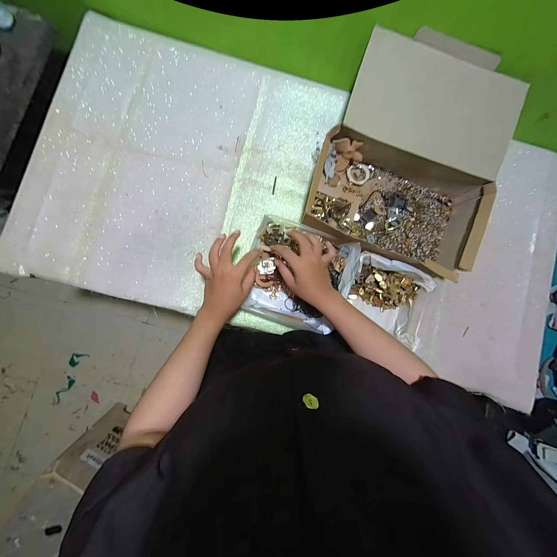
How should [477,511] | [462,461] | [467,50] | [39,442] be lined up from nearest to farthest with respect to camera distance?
[477,511], [462,461], [467,50], [39,442]

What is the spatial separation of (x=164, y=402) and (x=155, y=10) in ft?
2.52

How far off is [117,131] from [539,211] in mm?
966

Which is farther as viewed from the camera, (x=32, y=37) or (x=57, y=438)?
(x=57, y=438)

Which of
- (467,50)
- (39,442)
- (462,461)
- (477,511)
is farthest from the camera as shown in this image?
(39,442)

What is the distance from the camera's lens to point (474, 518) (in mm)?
154

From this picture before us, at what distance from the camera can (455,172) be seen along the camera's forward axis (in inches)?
18.21

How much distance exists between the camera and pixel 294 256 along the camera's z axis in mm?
410

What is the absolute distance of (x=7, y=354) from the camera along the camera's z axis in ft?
3.74

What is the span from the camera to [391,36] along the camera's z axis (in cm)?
40.2

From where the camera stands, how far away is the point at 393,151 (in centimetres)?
45.8

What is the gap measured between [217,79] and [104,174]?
1.086 feet

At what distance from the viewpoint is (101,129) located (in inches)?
20.28

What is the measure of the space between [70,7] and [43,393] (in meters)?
1.46

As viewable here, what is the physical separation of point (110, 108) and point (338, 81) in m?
0.51

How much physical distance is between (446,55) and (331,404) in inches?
22.85

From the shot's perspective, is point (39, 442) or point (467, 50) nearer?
point (467, 50)

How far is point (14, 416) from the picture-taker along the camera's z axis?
1.10 meters

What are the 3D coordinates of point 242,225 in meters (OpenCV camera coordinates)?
(-0.081, -0.118, 0.526)

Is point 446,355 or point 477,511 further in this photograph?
point 446,355

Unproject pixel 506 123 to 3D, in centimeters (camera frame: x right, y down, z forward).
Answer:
(41.4, -28.2, 42.9)

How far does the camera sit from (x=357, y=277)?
49.0cm

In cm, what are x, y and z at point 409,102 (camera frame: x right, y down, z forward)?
(23.8, -32.0, 42.9)
